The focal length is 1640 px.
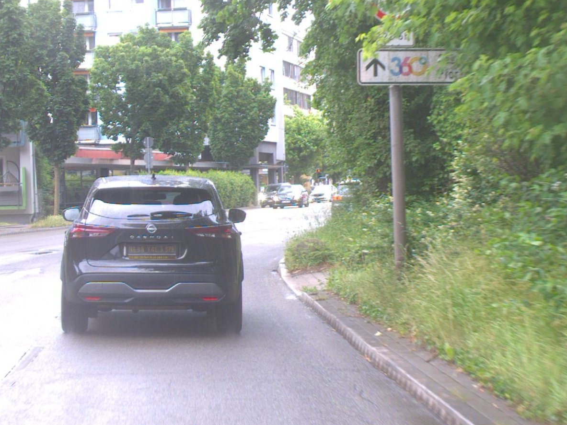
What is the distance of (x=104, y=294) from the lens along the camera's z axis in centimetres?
1532

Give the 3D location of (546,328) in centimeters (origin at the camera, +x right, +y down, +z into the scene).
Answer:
(180, 79, 1130)

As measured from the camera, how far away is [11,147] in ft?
202

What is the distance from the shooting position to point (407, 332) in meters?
15.4

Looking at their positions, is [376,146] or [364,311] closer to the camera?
[364,311]

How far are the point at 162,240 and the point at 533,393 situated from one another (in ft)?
19.2

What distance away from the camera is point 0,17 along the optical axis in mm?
61323

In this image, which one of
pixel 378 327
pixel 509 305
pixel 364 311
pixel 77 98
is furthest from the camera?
pixel 77 98

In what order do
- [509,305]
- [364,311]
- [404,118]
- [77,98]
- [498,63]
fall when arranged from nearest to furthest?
[509,305] → [498,63] → [364,311] → [404,118] → [77,98]

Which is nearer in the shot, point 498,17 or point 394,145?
point 498,17

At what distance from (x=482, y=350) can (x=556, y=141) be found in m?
2.16

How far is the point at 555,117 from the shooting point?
13682 millimetres

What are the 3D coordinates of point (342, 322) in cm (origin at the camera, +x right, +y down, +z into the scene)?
(65, 120, 1814)

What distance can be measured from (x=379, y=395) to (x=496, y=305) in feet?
4.88

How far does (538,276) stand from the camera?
11494 mm

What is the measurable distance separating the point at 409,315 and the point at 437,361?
221 centimetres

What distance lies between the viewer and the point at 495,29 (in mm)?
14647

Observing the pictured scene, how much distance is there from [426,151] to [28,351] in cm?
1314

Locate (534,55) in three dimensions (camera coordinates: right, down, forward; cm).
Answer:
(215, -133, 1411)

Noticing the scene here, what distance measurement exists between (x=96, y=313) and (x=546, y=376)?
613 centimetres

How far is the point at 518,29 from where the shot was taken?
47.7 ft

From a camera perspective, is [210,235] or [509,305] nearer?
[509,305]

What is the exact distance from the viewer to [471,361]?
12512 mm
